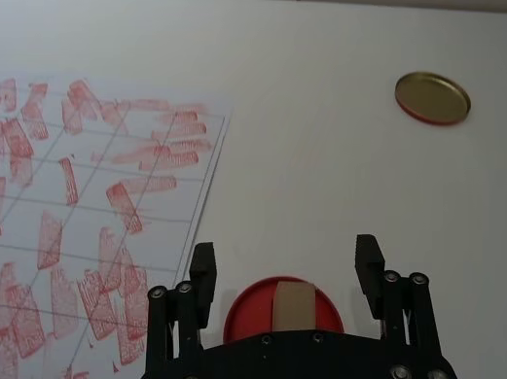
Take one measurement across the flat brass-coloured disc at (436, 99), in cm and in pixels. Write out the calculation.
Actual span ≈ 6.5 cm
Edges: (395, 86), (469, 111)
Span in pixels = √((469 − 395)² + (111 − 86)²) = 78 px
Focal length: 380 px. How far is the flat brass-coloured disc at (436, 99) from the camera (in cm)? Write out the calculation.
Distance from the camera = focal length × actual span ÷ span in pixels = 380 × 6.5 ÷ 78 = 31.7 cm
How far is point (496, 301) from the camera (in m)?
0.23
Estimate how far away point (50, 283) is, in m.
0.21
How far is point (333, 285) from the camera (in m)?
0.23
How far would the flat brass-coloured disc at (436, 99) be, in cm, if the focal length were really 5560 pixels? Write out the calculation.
Distance from the camera = focal length × actual span ÷ span in pixels = 5560 × 6.5 ÷ 78 = 463.3 cm
